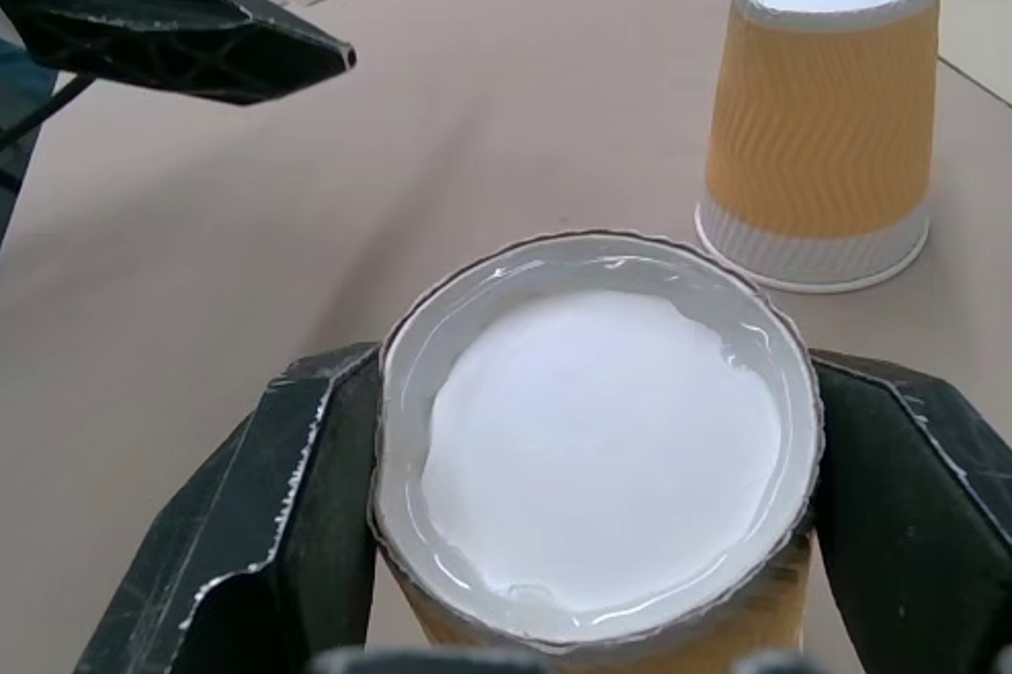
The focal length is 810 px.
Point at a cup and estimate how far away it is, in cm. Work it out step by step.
Position in the image: (601, 412)
Endpoints: (378, 460), (809, 490)
Span in pixels = √((809 − 378)² + (490 − 460)²) = 432 px
Actual span ≈ 5.0 cm
Depth = focal length × actual span / span in pixels = 810 × 5.0 / 432 = 9.4 cm
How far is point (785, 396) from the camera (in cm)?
9.3
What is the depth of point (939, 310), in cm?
24.3
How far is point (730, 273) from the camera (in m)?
0.104
